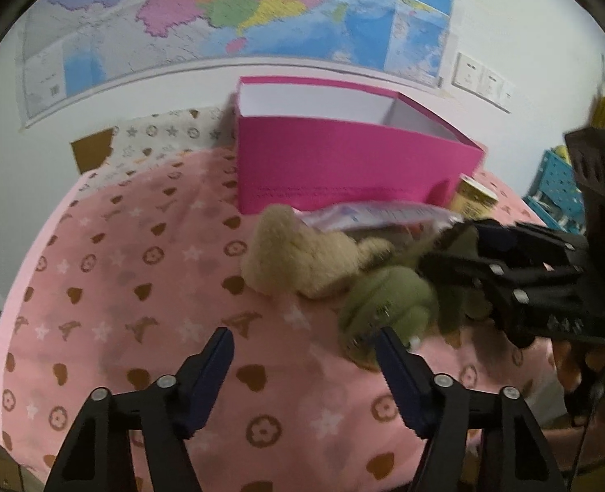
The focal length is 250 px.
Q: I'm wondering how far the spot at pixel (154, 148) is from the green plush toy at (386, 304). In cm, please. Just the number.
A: 44.5
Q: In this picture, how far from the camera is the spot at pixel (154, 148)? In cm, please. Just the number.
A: 37.2
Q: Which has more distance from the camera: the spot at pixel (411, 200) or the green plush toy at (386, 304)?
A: spot at pixel (411, 200)
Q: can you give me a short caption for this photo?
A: a robot gripper reaches over a table with soft toys and an open box on it.
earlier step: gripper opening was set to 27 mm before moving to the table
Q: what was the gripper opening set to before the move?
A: 27 mm
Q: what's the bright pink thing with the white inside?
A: it's an open box with no lid on.
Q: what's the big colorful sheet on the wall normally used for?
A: looking up places
